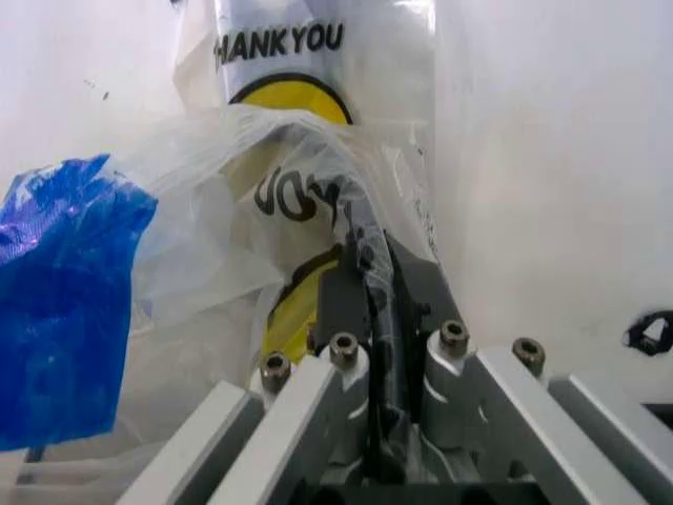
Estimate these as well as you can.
Input: Work out how far point 553,247 is from the camera's viewpoint. Give it in millimetres.
Output: 397
Input: Where along the depth axis is point 615,199, counting from the camera (millimetres)?
Output: 365
Input: What's the depth of point 586,27 in this frame (millimetres)?
Output: 309
Input: the depth at point 592,194 (millimetres)?
Output: 367
Input: how far away is point 87,257 from the camera in this shot
Give it in millimetres.
Output: 130
Input: From the camera, how far is point 226,25 (millimetres)?
Output: 297
